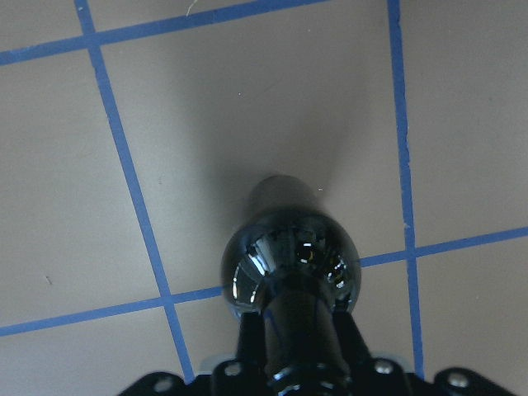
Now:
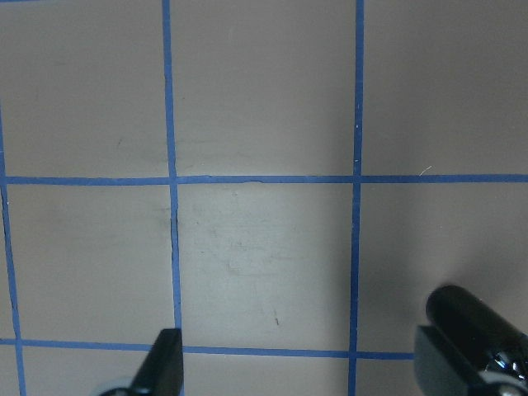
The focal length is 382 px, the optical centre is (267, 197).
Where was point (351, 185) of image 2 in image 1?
[85, 52]
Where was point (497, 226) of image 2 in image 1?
[320, 76]
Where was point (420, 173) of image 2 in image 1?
[186, 12]
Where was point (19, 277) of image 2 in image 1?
out of view
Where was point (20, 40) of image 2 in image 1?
out of view
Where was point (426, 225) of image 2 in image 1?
[217, 95]
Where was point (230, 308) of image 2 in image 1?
out of view
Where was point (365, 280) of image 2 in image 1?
[154, 196]
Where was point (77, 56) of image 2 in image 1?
out of view
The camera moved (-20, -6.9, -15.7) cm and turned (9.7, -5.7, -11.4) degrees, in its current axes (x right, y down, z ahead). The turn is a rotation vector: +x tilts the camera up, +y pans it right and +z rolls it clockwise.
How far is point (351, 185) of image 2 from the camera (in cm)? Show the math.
Same point in image 1: (85, 52)
Lens distortion: small
Corrected for the turn = (85, 52) rotated by (-9.7, 5.7, 11.4) degrees = (160, 100)
Shift in x = 160 − 351 = -191 px
Pixels from centre = 160 − 267 = -107 px
Depth = (focal length × move right − pixels from centre × move ahead) ÷ shift = (382 × (-20) − (-107) × (-15.7)) ÷ (-191) = (-7640 − 1679.9) ÷ (-191) = -9319.9 ÷ (-191) = 48.8 cm
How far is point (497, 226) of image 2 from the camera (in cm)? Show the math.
Same point in image 1: (320, 76)
Lens distortion: small
Corrected for the turn = (320, 76) rotated by (-9.7, 5.7, 11.4) degrees = (373, 158)
Shift in x = 373 − 497 = -124 px
Pixels from centre = 373 − 267 = 106 px
Depth = (focal length × move right − pixels from centre × move ahead) ÷ shift = (382 × (-20) − 106 × (-15.7)) ÷ (-124) = (-7640 − (-1664.2)) ÷ (-124) = -5975.8 ÷ (-124) = 48.2 cm
